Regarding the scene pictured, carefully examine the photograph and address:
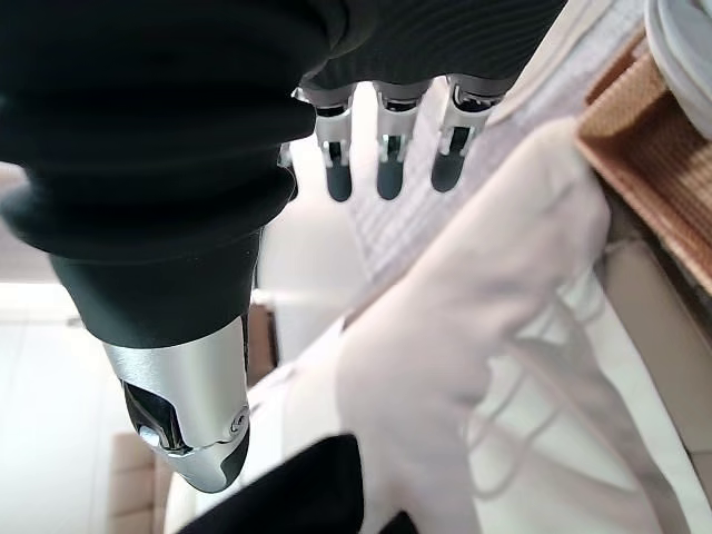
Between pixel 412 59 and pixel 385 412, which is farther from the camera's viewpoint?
pixel 385 412

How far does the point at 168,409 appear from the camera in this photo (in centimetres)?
6.8

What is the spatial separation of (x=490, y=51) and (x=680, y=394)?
419 mm

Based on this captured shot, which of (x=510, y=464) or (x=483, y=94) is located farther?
(x=510, y=464)

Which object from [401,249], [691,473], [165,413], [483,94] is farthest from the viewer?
[401,249]

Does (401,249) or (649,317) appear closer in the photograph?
(649,317)

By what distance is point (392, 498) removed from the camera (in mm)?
378

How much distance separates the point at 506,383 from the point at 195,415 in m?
0.363

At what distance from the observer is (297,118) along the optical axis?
0.062 metres

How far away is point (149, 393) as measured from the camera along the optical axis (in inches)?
2.58

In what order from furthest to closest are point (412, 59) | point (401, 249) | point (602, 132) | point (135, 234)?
point (401, 249) → point (602, 132) → point (412, 59) → point (135, 234)

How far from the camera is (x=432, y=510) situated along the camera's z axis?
0.361 metres

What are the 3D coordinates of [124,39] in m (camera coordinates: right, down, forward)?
(-0.025, -0.027, 0.039)

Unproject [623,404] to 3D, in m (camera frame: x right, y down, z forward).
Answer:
(0.295, 0.129, 0.368)

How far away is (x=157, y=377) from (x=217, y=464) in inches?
1.20

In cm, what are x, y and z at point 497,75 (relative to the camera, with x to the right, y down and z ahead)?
(4.7, -6.3, 10.6)

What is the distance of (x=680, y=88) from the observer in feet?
1.151

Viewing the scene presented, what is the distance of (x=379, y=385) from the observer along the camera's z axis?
0.451 metres

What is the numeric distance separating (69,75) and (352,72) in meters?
0.083

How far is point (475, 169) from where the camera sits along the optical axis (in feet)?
2.826

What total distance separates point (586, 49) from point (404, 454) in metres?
0.781

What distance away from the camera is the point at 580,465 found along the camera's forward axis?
0.333m

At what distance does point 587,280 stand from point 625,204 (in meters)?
0.105
